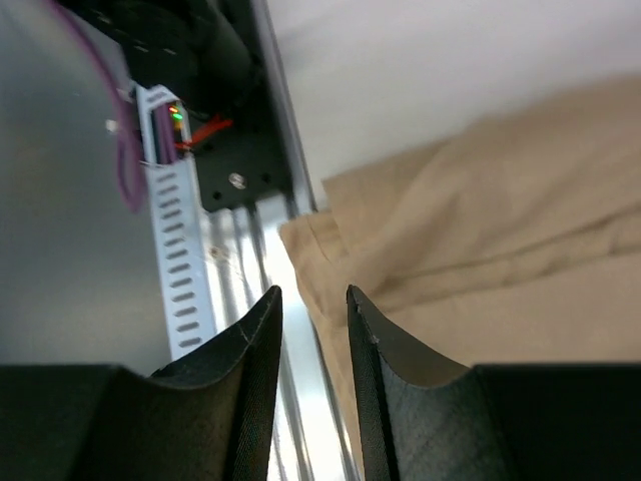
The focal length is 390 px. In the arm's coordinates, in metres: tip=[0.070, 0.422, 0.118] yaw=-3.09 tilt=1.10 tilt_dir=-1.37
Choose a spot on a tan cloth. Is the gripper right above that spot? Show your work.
Tan cloth: at (493, 239)
Spot straight below the gripper: (363, 309)
Gap right in the image: about 0.080 m
Gap up in the image: about 0.039 m
Image right, in the arm's axes = (cos(yaw), sin(yaw)) = (cos(-3.09), sin(-3.09)) = (-0.999, -0.052)
Image up, in the arm's axes = (-sin(yaw), cos(yaw)) = (0.052, -0.999)
Move = gap right * image right + gap up * image up = 0.080 * (-0.999, -0.052) + 0.039 * (0.052, -0.999) = (-0.078, -0.043) m
Target = tip + move = (0.070, 0.422) + (-0.078, -0.043) = (-0.008, 0.379) m
Distance to move = sqrt((-0.078)^2 + (-0.043)^2) = 0.089 m
Lined up (within 0.02 m)? 0.089 >= 0.02, so no
